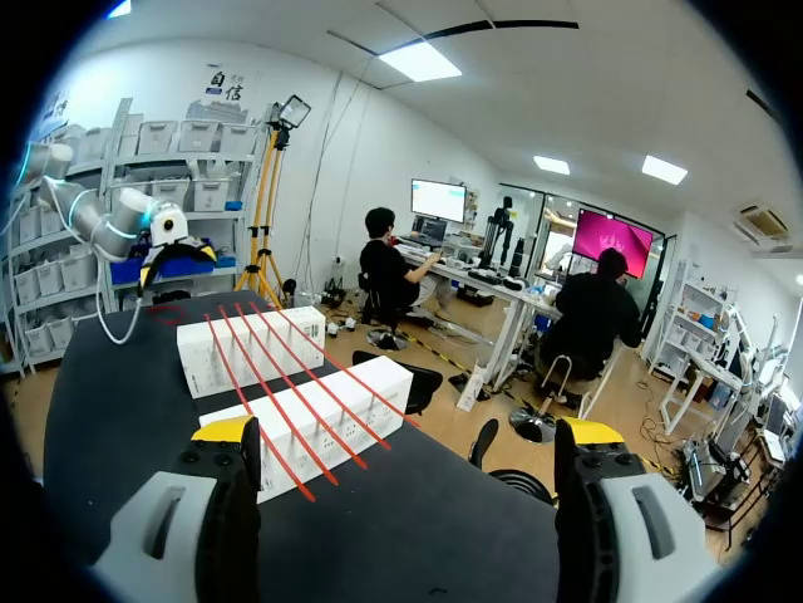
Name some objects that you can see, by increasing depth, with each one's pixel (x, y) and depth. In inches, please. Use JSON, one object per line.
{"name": "white cardboard box", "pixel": [206, 374], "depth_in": 13.0}
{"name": "white cardboard box", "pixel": [385, 376], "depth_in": 13.7}
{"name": "black office chair", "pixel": [522, 481], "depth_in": 27.5}
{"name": "black office chair", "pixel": [425, 382], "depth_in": 33.1}
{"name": "white plastic bin", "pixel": [236, 138], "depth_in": 50.7}
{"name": "white plastic bin", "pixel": [210, 195], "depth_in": 51.0}
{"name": "pink screen television", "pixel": [595, 233], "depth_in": 60.2}
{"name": "computer monitor", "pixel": [439, 200], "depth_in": 94.2}

